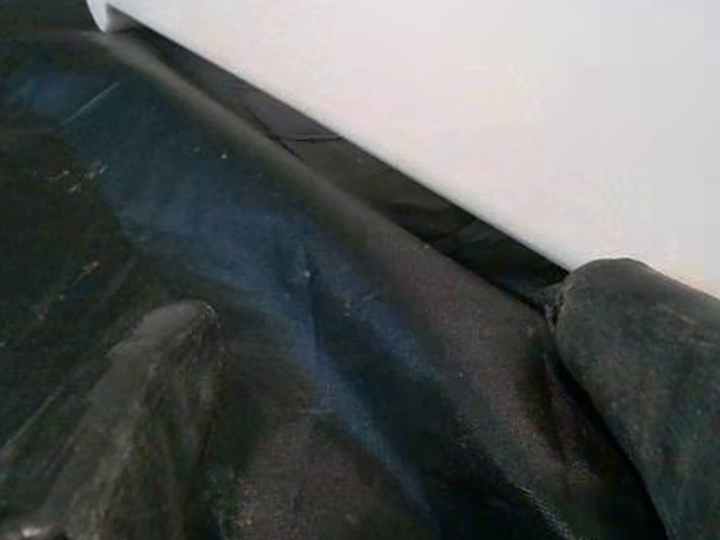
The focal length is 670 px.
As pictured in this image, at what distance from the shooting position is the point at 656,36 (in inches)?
3.35

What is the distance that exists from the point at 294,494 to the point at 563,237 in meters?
0.059

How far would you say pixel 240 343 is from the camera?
131mm

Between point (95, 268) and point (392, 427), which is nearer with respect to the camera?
point (392, 427)

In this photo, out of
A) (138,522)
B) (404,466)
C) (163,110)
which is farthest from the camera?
(163,110)

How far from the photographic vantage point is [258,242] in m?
0.150

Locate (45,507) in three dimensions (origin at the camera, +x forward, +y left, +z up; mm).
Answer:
(58, 28, -21)

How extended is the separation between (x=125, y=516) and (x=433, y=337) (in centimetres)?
6.0

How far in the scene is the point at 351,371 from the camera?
117mm

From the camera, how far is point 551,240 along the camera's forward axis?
0.114 meters

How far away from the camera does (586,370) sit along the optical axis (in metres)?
0.095

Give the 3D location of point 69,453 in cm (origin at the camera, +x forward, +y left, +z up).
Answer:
(6.3, 2.8, -1.7)

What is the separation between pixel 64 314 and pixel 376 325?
2.87 inches

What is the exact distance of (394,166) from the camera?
0.156 metres

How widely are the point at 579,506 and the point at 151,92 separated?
0.626 feet

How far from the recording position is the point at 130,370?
7.5 centimetres

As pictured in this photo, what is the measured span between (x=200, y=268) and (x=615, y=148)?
0.303 feet

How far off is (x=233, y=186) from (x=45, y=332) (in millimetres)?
55

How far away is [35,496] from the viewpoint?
5.9 cm

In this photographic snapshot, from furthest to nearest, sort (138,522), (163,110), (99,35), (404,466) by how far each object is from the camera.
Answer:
(99,35) → (163,110) → (404,466) → (138,522)

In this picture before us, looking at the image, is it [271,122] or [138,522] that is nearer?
[138,522]

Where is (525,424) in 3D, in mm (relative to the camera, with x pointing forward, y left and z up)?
(99, -24, -22)

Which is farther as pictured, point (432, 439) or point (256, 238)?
point (256, 238)
